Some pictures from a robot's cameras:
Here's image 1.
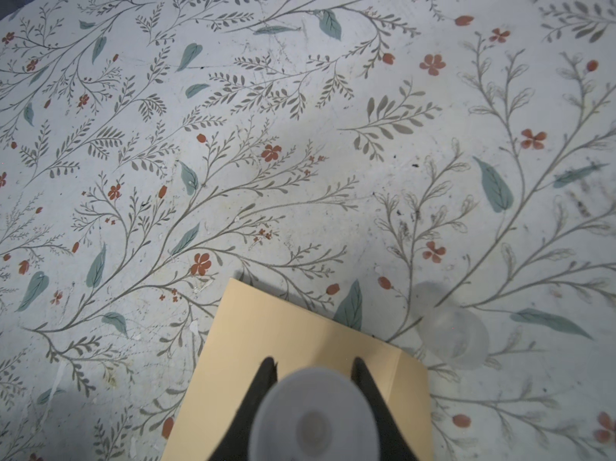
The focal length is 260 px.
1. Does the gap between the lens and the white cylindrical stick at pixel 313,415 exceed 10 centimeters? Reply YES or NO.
NO.
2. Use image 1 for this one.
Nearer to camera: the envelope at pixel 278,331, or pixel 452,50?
The envelope at pixel 278,331, it seems.
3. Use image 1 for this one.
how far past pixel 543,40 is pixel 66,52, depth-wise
Pixel 66,52 sits 12.2 centimeters further back.
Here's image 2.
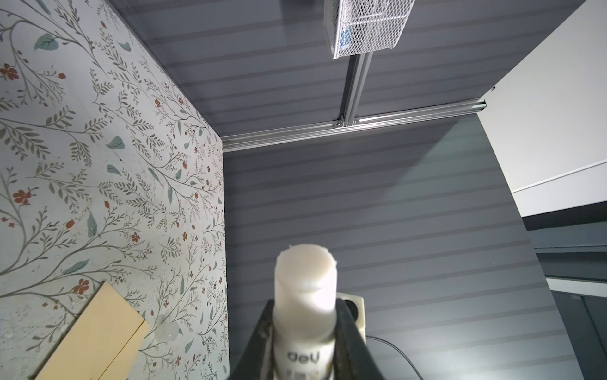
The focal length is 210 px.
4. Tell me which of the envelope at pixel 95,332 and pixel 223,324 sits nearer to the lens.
Looks like the envelope at pixel 95,332.
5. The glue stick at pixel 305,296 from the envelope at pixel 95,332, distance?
It comes to 32.6 centimeters.
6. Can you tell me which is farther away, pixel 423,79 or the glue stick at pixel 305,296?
I'd go with pixel 423,79.
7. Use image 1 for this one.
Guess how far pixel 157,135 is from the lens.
Depth: 22.3 centimeters.
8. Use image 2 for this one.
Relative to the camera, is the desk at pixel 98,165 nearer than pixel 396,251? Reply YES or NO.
YES.
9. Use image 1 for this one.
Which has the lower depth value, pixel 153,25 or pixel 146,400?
Looks like pixel 146,400.
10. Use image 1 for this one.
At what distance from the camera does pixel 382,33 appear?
Close to 19.2 centimeters.
